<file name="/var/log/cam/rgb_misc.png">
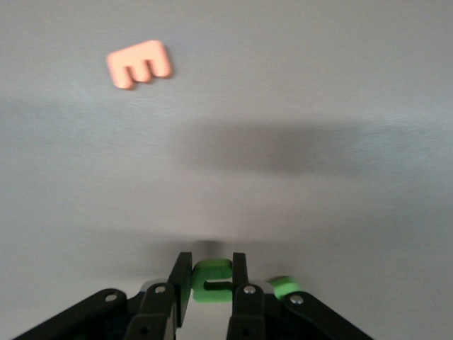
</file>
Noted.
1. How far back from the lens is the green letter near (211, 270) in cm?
Its depth is about 15.0 centimetres.
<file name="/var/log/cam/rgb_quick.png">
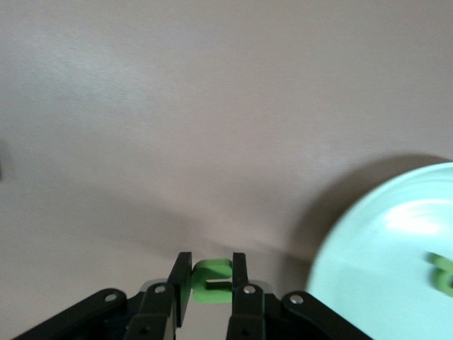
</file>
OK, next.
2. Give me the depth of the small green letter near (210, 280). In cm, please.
The depth is 15.6 centimetres.
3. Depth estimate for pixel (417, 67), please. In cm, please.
19.1 centimetres or so.
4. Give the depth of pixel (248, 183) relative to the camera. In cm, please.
Depth: 19.7 centimetres.
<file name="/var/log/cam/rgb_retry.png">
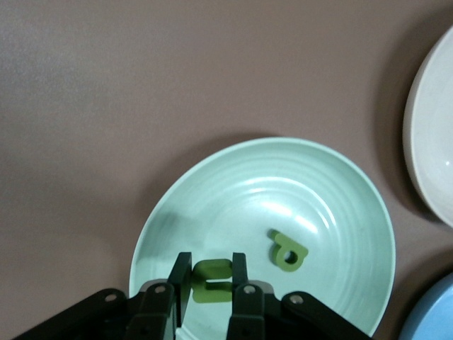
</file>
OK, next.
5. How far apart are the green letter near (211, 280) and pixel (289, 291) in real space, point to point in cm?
I get 9.3 centimetres.
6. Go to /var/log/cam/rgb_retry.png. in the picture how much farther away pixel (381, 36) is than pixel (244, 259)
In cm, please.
About 7.0 centimetres further away.
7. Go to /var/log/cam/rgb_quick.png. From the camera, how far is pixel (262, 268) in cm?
I'd estimate 20.4 centimetres.
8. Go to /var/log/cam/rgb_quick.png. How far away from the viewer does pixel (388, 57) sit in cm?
Its depth is about 19.0 centimetres.
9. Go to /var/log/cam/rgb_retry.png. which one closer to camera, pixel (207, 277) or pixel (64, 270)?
Pixel (207, 277).
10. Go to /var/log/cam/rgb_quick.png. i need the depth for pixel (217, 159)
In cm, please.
Maybe 19.4 centimetres.
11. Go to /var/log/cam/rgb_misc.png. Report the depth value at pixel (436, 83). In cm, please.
Close to 16.1 centimetres.
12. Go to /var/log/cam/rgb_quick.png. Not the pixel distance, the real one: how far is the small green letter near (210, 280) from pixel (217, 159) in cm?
approx 8.0 centimetres
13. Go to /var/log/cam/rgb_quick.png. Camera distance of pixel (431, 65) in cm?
It's 19.1 centimetres away.
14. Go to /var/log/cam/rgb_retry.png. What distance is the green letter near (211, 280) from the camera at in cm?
15.7 centimetres, roughly.
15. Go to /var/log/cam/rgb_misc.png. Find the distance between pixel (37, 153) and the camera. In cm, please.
About 17.0 centimetres from the camera.
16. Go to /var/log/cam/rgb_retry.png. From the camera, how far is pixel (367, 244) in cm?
It's about 22.2 centimetres away.
